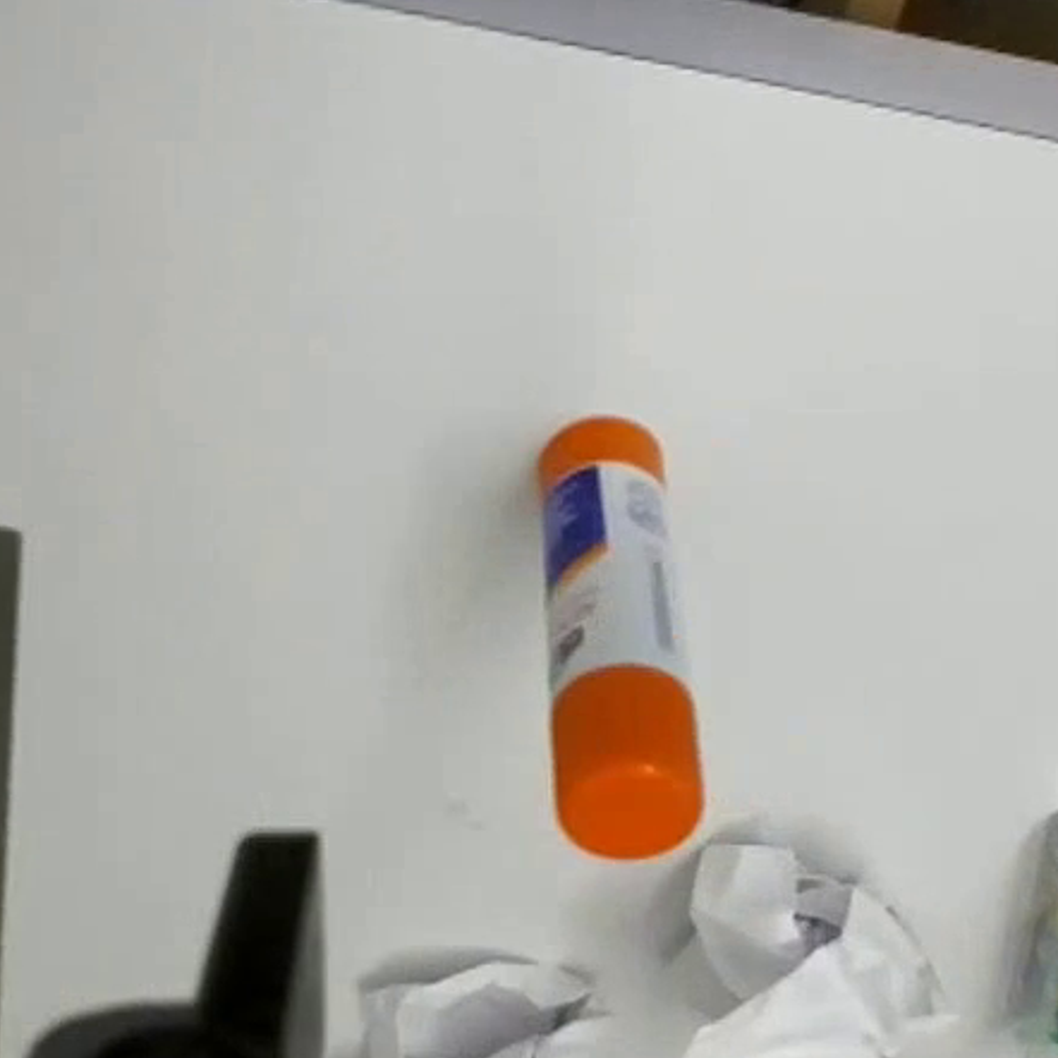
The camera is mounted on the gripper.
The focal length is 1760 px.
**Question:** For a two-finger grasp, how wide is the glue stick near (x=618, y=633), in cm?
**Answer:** Something like 2.5 cm.

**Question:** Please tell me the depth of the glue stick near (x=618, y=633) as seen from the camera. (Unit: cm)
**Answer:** Its depth is about 32.6 cm.

